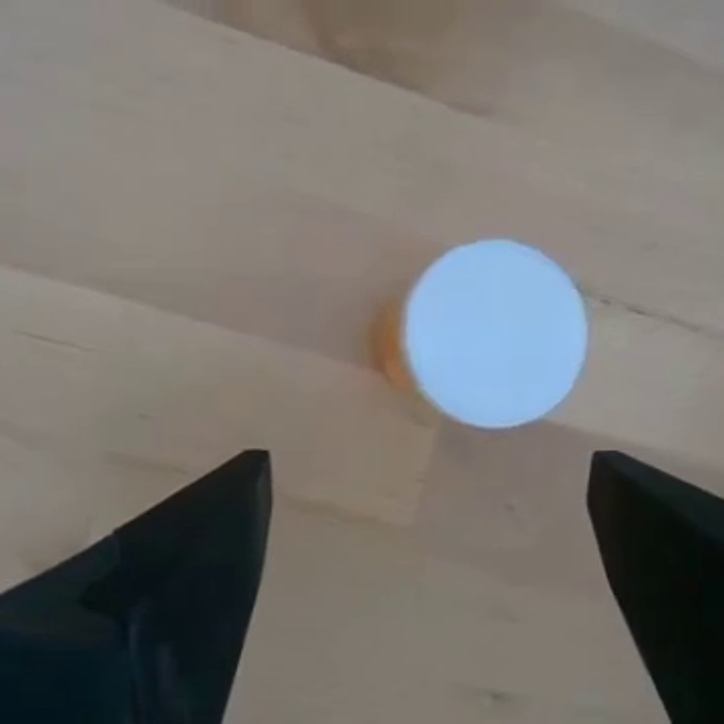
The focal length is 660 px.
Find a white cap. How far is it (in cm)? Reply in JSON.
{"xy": [493, 312], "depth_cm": 15.3}
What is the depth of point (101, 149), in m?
0.202
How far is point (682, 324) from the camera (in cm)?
23.3
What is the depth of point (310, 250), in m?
0.212
